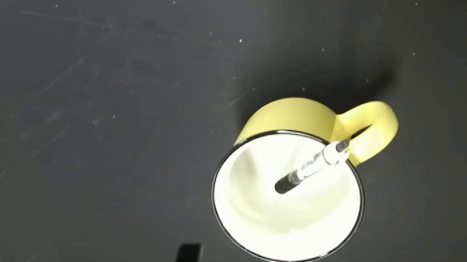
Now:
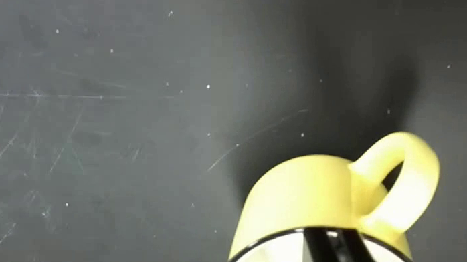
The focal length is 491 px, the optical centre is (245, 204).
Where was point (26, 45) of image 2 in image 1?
out of view
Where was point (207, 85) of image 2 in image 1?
[240, 40]
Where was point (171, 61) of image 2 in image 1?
[216, 17]
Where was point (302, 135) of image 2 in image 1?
[303, 89]
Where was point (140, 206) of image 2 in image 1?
[170, 127]
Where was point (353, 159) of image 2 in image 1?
[338, 112]
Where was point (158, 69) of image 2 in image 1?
[205, 21]
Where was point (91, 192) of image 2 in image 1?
[135, 110]
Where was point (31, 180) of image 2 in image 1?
[90, 92]
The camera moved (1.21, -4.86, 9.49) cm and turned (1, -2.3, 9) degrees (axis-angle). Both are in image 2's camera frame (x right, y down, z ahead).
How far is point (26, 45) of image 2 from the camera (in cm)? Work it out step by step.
Same point in image 1: out of view, so can't triangulate
Depth by eye ≈ 26.1 cm
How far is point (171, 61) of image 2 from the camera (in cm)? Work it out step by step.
Same point in image 1: (216, 17)
Lens distortion: small
With the camera's turn undone = (216, 17) rotated by (-1, 2.3, -9) degrees = (208, 32)
Parallax in x = 208 - 171 = 37 px
Pixels from centre = 208 - 245 = -37 px
Depth = (focal length * move right - pixels from centre * move ahead) / parallax = (491 * 1.21 - (-37) * 9.49) / 37 = (594.11 - (-351.13)) / 37 = 945.24 / 37 = 25.5 cm
